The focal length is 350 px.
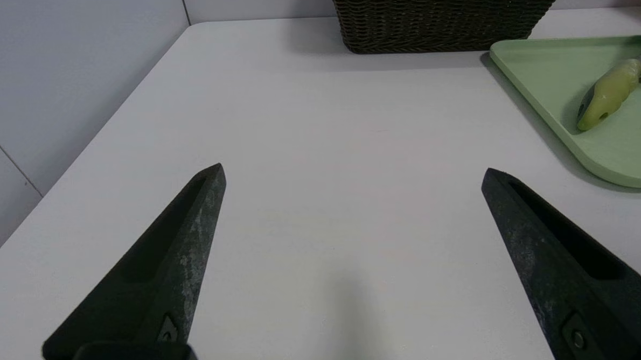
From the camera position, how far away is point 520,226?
96 millimetres

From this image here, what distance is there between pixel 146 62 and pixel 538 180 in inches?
18.25

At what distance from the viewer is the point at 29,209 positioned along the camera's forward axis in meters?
0.278

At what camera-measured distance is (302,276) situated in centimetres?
20.8

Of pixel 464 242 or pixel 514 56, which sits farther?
pixel 514 56

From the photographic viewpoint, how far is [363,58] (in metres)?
0.441

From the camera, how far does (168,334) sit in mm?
75

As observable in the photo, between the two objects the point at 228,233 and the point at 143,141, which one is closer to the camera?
the point at 228,233

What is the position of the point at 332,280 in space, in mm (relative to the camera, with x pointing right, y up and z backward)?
(7, -60, -205)

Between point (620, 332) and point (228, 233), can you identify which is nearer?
point (620, 332)

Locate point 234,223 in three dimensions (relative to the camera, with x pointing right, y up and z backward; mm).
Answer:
(-60, -30, -242)

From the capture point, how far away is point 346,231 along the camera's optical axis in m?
0.232

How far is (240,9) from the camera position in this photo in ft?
1.879

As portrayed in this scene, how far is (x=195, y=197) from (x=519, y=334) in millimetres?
175

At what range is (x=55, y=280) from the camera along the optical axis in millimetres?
214

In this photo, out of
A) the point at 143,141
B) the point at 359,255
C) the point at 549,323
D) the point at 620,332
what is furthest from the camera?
the point at 143,141

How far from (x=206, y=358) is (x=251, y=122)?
22.0 cm

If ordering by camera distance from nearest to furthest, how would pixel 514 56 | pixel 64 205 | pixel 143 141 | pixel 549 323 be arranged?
1. pixel 549 323
2. pixel 64 205
3. pixel 143 141
4. pixel 514 56

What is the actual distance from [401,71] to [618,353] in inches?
15.15

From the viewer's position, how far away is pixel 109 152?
1.028ft

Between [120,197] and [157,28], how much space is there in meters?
0.319

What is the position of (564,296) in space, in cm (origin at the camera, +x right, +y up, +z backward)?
(5.6, -2.7, -7.8)

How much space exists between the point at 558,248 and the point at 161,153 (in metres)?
0.303
